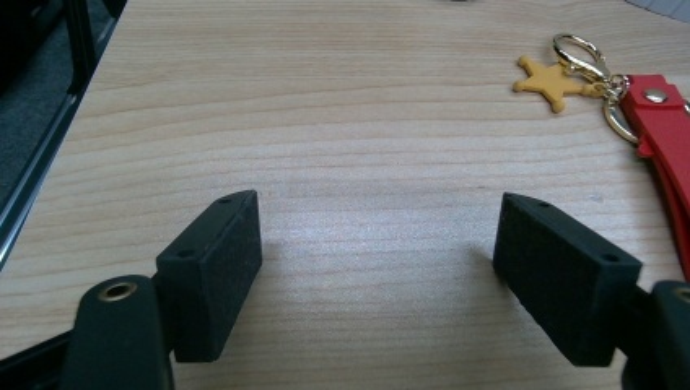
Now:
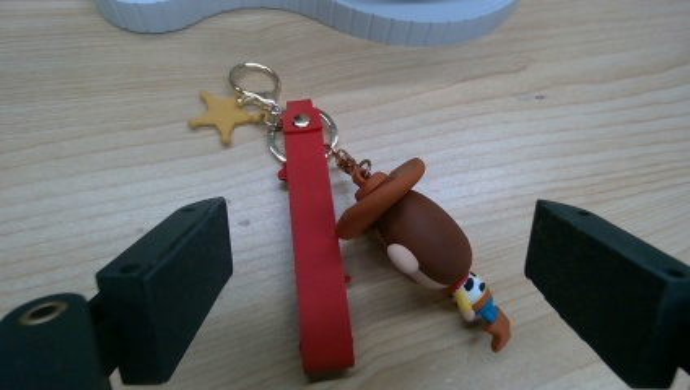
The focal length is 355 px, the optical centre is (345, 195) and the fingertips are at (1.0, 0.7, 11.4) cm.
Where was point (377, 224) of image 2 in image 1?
out of view
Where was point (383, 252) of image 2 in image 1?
out of view
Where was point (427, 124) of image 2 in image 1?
out of view
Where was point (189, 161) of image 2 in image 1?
[518, 124]
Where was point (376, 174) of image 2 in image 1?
out of view
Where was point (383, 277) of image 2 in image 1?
out of view
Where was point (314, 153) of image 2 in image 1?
[682, 132]
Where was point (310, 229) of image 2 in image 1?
out of view
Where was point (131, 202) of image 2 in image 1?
[466, 155]
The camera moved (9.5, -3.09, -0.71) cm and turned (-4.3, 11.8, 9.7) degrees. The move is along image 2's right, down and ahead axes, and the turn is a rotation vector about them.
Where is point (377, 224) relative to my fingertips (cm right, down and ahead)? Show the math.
Same point in image 1: out of view, so can't triangulate
Estimated depth ≈ 11.9 cm
Right of the camera = (x − centre x) × depth ÷ focal length = (377 − 345) × 11.9 ÷ 355 = 1.1 cm
Down from the camera = (y − centre y) × depth ÷ focal length = (224 − 195) × 11.9 ÷ 355 = 1.0 cm
From the fingertips = (right, down, depth) − fingertips = (1.1, 1.0, 11.9) − (1.0, 0.7, 11.4) = (0.1, 0.3, 0.5) cm
If I closed now, would that point be between the fingertips? yes
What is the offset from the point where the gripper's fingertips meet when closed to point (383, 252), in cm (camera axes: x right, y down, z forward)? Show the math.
Same point in image 1: out of view, so can't triangulate
Estimated depth ≈ 13.7 cm
Right of the camera = (x − centre x) × depth ÷ focal length = (383 − 345) × 13.7 ÷ 355 = 1.5 cm
Down from the camera = (y − centre y) × depth ÷ focal length = (252 − 195) × 13.7 ÷ 355 = 2.2 cm
From the fingertips = (right, down, depth) − fingertips = (1.5, 2.2, 13.7) − (1.0, 0.7, 11.4) = (0.5, 1.5, 2.3) cm
If I closed now, would that point be between the fingertips? no
